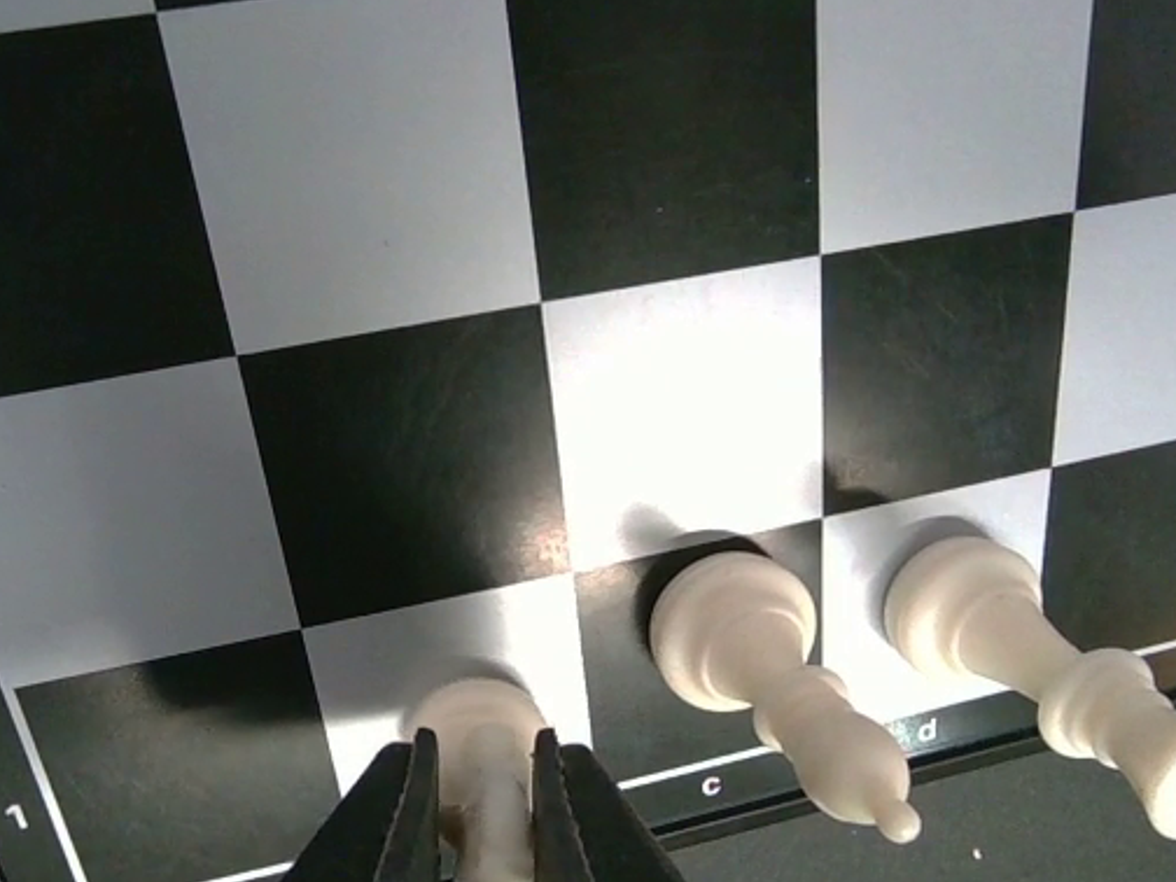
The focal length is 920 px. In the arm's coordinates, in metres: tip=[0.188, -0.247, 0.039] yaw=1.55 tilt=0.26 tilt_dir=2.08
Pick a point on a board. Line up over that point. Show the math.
Board: pixel (283, 313)
Spot straight below the gripper: (487, 788)
Offset right in the image: about -0.017 m
Offset up in the image: about 0.049 m
Image right, in the arm's axes = (cos(yaw), sin(yaw)) = (cos(1.55), sin(1.55)) = (0.021, 1.000)
Image up, in the arm's axes = (-sin(yaw), cos(yaw)) = (-1.000, 0.021)
Move = offset right * image right + offset up * image up = -0.017 * (0.021, 1.000) + 0.049 * (-1.000, 0.021) = (-0.049, -0.016) m
Goal = tip + move = (0.188, -0.247) + (-0.049, -0.016) = (0.139, -0.263) m
Length of the move = sqrt((-0.049)^2 + (-0.016)^2) = 0.052 m
Already lined up (within 0.02 m)? 0.052 >= 0.02, so no
